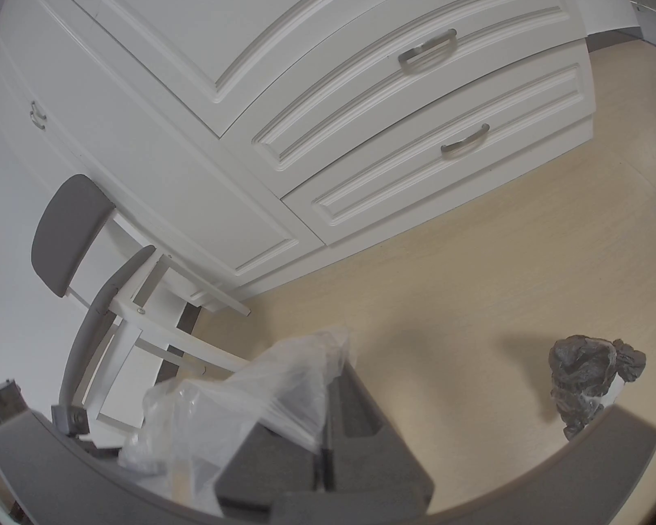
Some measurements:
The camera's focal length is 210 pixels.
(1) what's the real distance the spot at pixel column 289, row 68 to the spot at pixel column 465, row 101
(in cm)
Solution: 31.0 cm
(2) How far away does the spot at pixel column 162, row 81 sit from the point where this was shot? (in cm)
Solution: 24.1 cm
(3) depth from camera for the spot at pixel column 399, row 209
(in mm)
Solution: 465 mm
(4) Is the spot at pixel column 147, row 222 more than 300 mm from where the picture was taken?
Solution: yes
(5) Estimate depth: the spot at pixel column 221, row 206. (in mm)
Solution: 479 mm
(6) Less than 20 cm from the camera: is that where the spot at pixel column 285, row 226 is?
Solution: no
